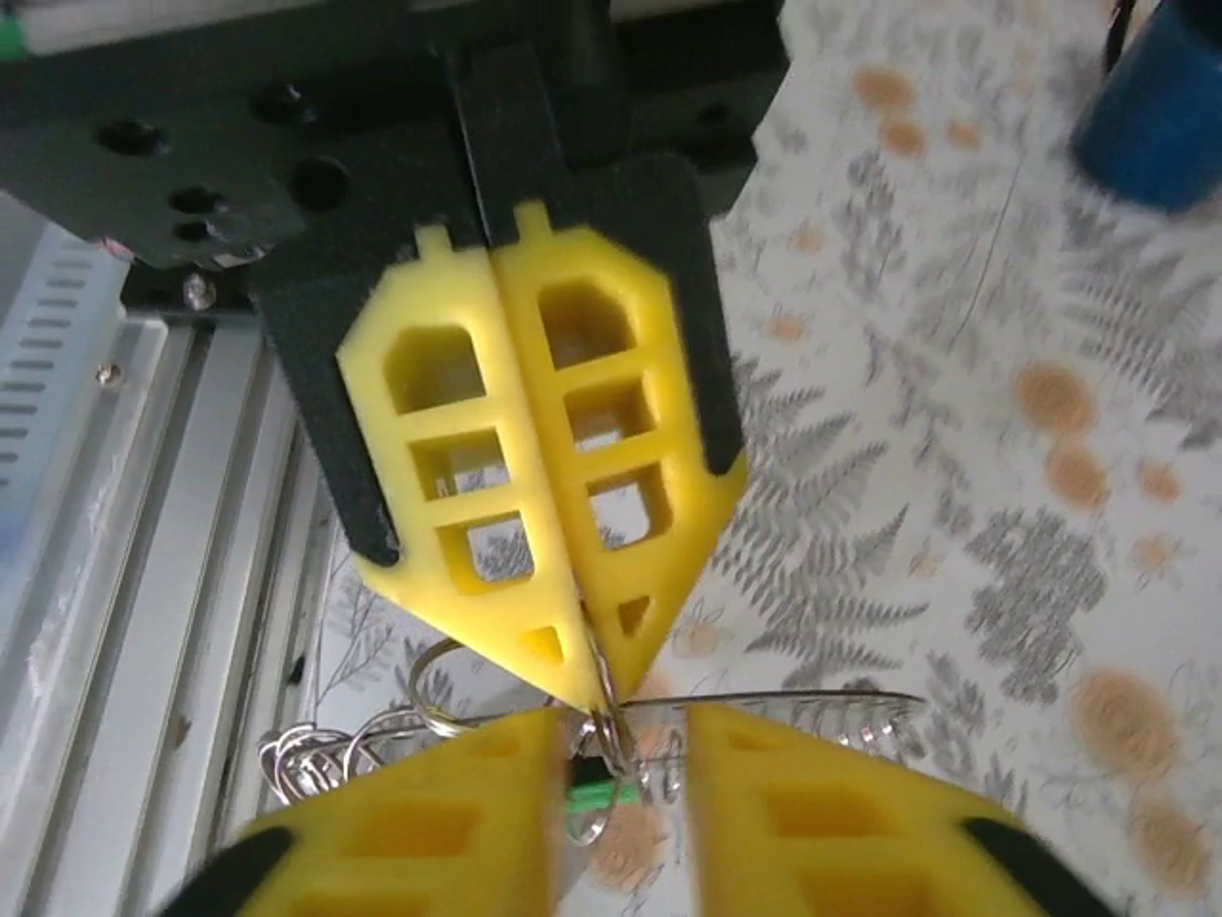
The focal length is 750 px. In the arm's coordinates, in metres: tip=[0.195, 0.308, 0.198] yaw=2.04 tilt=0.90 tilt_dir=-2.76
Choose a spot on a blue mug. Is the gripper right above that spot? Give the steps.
Blue mug: pixel (1148, 138)
Spot straight below the gripper: (618, 749)
Error right in the picture ≈ 0.296 m
Error up in the picture ≈ 0.303 m
Picture right, in the arm's axes = (cos(yaw), sin(yaw)) = (cos(2.04), sin(2.04)) = (-0.452, 0.892)
Picture up, in the arm's axes = (-sin(yaw), cos(yaw)) = (-0.892, -0.452)
Move = error right × picture right + error up × picture up = 0.296 × (-0.452, 0.892) + 0.303 × (-0.892, -0.452) = (-0.404, 0.127) m
Goal = tip + move = (0.195, 0.308) + (-0.404, 0.127) = (-0.209, 0.435) m
Length of the move = √((-0.404)² + 0.127²) = 0.423 m
Lined up (within 0.02 m)? 0.423 ≥ 0.02, so no
